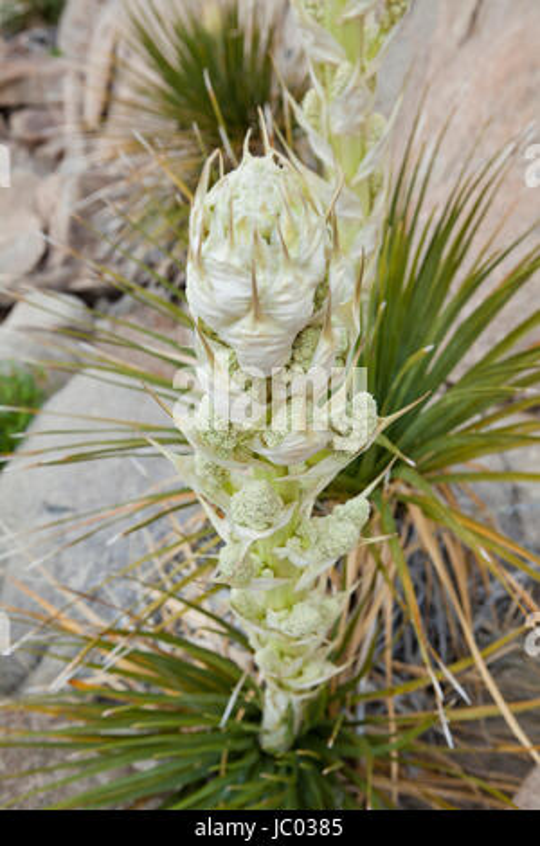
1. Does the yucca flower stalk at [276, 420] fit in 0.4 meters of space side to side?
Yep.
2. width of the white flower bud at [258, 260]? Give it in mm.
That'd be about 120 millimeters.
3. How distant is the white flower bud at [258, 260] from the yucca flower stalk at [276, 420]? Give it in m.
Just about 0.171 meters.
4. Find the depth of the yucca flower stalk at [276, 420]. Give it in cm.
91.7 centimeters or so.
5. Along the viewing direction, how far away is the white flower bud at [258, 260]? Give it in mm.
Approximately 814 millimeters.
